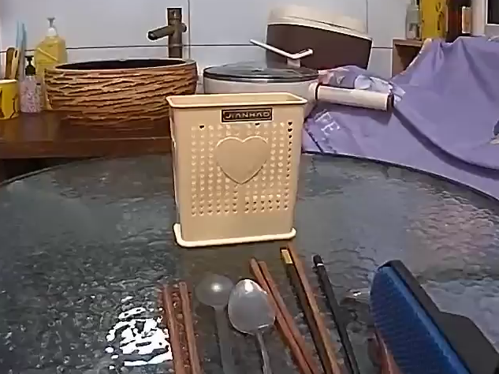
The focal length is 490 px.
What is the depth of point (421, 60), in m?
1.254
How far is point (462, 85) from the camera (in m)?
1.061
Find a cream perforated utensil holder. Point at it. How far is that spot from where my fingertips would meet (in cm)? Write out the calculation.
Where the fingertips would meet: pixel (177, 254), depth: about 13.1 cm
Cream perforated utensil holder: pixel (235, 168), depth: about 49.8 cm
Ahead = object depth - fingertip depth = 49.8 - 13.1 = 36.7 cm
Right of the fingertips: about 6.0 cm
Down from the fingertips: about 0.6 cm
Total distance = sqrt(ahead^2 + right^2 + down^2) = sqrt(36.7^2 + 6.0^2 + 0.6^2) = 37.2 cm
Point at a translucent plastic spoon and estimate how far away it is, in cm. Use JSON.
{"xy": [221, 324], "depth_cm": 36.7}
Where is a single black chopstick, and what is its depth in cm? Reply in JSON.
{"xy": [346, 348], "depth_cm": 31.9}
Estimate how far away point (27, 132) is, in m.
1.123
